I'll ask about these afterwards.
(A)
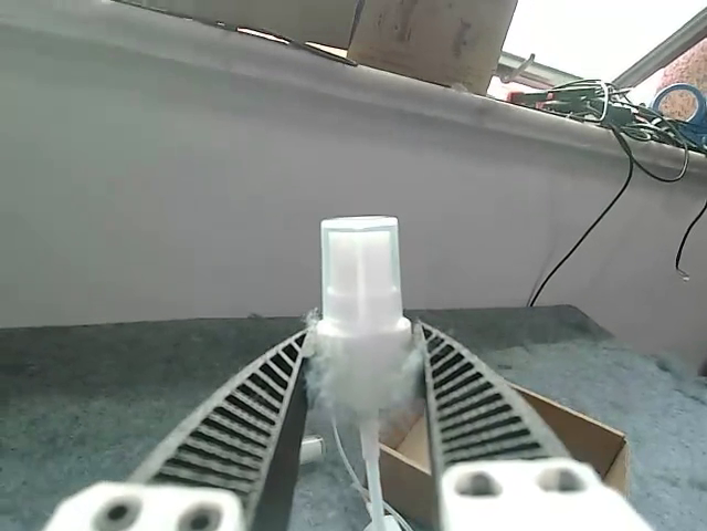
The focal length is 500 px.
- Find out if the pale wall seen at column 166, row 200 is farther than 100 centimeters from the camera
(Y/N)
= N
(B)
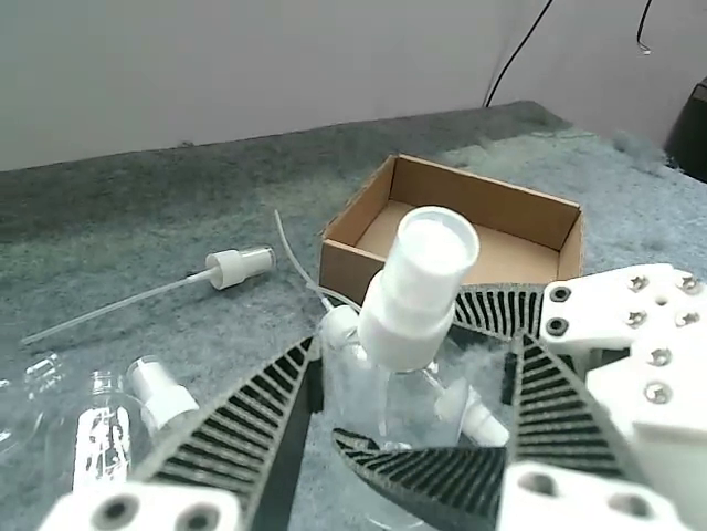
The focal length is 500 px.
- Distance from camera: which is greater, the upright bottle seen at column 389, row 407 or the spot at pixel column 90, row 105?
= spot at pixel column 90, row 105
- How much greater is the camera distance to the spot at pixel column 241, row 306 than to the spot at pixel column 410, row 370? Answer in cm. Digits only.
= 16
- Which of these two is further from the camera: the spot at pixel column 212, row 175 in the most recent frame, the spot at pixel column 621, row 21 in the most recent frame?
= spot at pixel column 621, row 21 in the most recent frame
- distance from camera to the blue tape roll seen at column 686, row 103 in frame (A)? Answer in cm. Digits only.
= 72
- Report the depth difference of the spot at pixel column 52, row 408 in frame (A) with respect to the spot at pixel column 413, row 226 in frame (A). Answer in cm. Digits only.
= -22
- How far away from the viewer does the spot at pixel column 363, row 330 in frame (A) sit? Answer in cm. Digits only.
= 11
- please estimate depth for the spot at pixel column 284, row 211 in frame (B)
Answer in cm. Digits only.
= 40
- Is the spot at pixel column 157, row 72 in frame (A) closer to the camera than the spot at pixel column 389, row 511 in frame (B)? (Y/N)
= N
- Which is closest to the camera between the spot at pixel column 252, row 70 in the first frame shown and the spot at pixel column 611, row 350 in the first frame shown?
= spot at pixel column 252, row 70 in the first frame shown
